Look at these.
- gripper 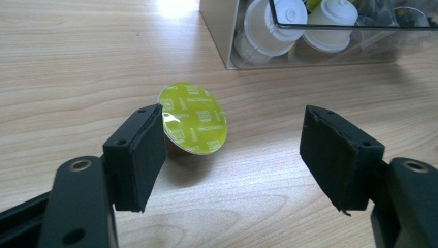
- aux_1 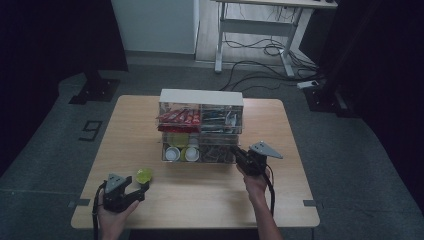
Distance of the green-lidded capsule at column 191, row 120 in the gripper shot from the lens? ~5.7 inches.
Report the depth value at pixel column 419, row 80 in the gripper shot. ~11.8 inches.
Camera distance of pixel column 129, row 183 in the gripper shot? ~2.9 inches.
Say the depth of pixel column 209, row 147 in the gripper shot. ~5.7 inches.
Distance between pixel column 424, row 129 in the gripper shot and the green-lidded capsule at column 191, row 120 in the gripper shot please ~10.0 inches.
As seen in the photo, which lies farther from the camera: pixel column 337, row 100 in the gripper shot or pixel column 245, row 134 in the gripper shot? Pixel column 337, row 100 in the gripper shot.
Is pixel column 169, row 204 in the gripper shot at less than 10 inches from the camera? Yes.
